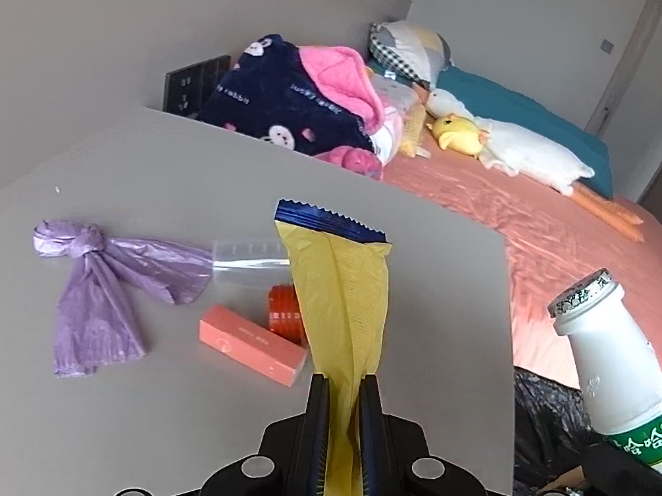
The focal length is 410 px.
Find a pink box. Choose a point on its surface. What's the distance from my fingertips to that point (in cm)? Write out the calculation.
Where the fingertips would meet: at (346, 405), depth ≈ 13.1 cm
Pink box: at (229, 333), depth ≈ 23.1 cm
Forward = object depth − fingertip depth = 23.1 − 13.1 = 10.0 cm
Right of the fingertips ≈ -6.8 cm
Down from the fingertips ≈ -1.5 cm
Distance = √(forward² + right² + down²) = √(10.0² + (-6.8)² + (-1.5)²) = 12.2 cm
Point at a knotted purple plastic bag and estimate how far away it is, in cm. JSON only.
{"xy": [98, 333], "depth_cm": 21.3}
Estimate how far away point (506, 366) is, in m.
0.306
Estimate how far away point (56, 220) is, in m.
0.276
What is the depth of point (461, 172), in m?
1.294
